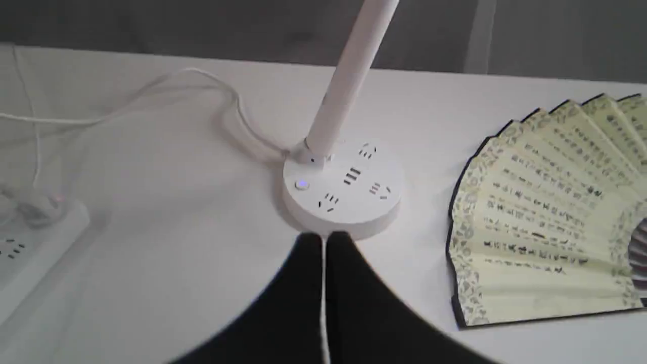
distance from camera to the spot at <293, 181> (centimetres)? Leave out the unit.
52.3
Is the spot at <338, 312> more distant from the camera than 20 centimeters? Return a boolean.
false
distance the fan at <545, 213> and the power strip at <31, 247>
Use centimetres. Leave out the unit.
55.6
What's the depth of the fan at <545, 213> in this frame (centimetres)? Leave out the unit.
54.6
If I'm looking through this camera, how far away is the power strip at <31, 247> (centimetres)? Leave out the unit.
44.0
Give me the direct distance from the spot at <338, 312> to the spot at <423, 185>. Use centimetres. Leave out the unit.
51.0
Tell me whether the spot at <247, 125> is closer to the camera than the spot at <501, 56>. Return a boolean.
true
